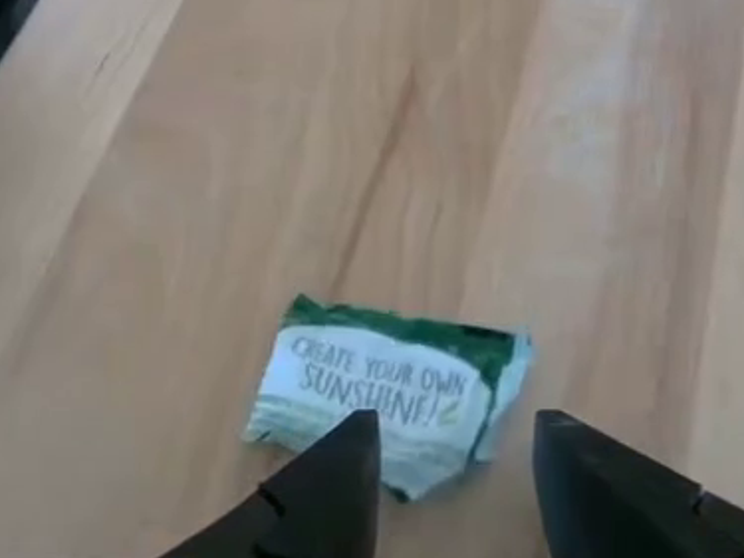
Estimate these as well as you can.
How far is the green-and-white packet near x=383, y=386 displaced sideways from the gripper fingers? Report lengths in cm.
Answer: 1.2 cm left.
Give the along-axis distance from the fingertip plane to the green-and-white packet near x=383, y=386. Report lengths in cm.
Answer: 1.8 cm.
